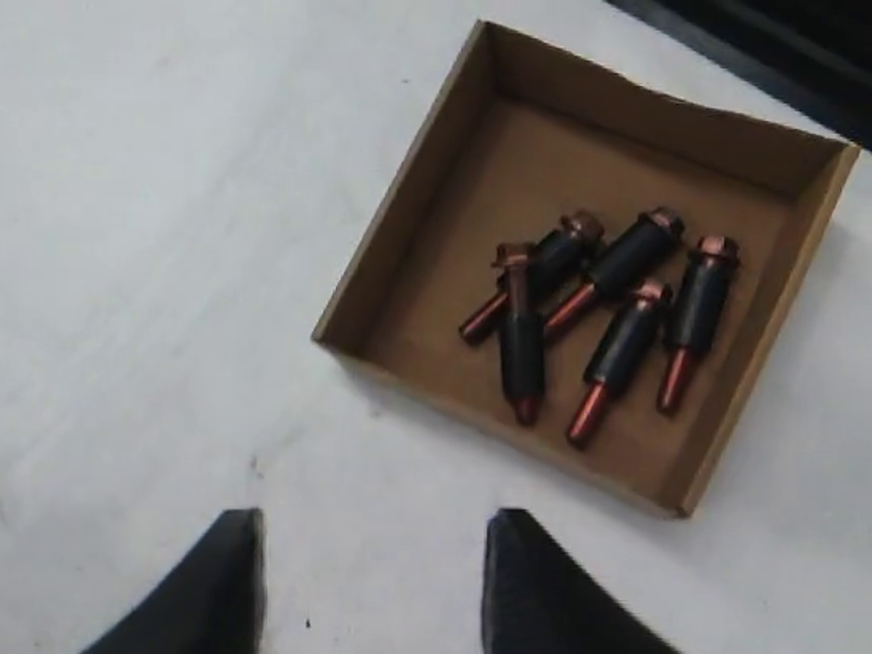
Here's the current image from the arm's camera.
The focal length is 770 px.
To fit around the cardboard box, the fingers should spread 15.0 centimetres.
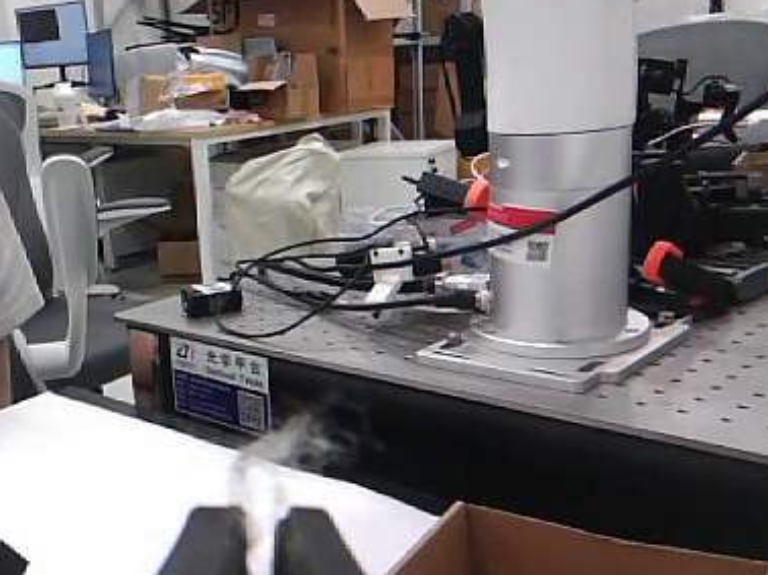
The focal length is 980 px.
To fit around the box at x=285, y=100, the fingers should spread 25.0 centimetres.
